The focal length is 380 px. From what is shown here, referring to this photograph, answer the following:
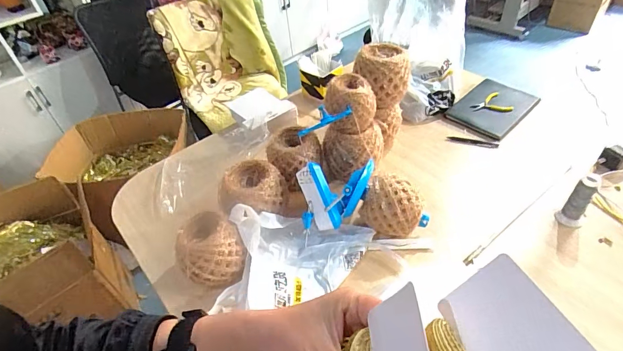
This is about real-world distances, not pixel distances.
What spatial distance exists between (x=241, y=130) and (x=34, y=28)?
1.70m

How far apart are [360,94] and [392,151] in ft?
0.82

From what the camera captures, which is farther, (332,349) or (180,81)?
(180,81)

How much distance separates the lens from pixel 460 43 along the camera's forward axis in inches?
88.63

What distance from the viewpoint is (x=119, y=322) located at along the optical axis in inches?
13.46

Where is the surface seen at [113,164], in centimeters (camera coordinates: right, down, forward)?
(-101.0, -5.7, 198.6)

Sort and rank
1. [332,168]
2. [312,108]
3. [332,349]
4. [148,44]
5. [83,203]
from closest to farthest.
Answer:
[332,349], [332,168], [312,108], [83,203], [148,44]

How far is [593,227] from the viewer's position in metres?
0.84

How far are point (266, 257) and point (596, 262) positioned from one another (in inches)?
26.92

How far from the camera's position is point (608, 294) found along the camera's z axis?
723 millimetres

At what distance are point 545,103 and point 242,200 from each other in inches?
95.95

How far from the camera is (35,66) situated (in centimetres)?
206.2

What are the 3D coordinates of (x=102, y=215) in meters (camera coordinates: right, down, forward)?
(-0.813, 0.156, 1.510)

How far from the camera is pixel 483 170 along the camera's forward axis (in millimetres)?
1022

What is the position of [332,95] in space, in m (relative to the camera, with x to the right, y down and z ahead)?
(0.050, -0.192, 0.922)

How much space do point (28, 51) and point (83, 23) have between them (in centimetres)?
31.3

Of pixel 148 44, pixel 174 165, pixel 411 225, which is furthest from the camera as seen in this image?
pixel 148 44

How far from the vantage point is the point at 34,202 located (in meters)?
1.45

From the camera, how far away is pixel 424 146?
3.576 ft

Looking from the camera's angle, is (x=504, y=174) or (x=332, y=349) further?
(x=504, y=174)

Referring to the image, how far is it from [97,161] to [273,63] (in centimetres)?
103.4

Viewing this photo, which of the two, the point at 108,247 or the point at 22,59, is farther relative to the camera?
the point at 22,59

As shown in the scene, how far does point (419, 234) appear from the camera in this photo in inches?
34.38
